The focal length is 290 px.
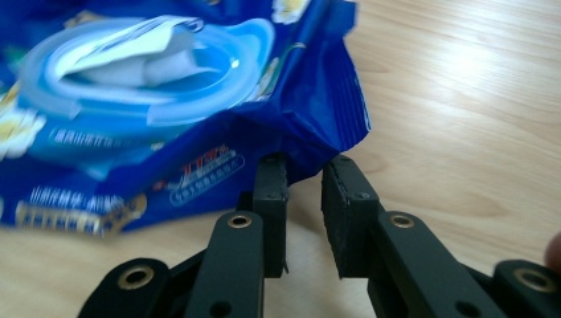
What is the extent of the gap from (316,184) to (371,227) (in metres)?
0.06

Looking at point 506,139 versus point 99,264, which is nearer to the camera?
point 99,264

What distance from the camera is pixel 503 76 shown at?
16.3 centimetres

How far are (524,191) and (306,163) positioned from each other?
10.2cm

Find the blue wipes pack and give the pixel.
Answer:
(199, 105)

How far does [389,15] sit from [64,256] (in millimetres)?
230

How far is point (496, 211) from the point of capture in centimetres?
12.0

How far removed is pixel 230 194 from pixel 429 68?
0.14 meters

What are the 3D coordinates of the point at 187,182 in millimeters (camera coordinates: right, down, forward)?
(-32, 8, 101)

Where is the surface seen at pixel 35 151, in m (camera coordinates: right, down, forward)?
(-0.087, -0.002, 0.101)

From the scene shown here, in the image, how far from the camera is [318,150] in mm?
95

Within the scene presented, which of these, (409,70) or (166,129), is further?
(409,70)

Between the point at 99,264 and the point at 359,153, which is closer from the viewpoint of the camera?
the point at 99,264

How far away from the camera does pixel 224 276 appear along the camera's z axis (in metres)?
0.05

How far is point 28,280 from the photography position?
0.11 metres

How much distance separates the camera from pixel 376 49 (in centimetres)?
17.9

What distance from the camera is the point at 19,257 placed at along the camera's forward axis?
0.379 feet

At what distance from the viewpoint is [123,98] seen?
123 mm
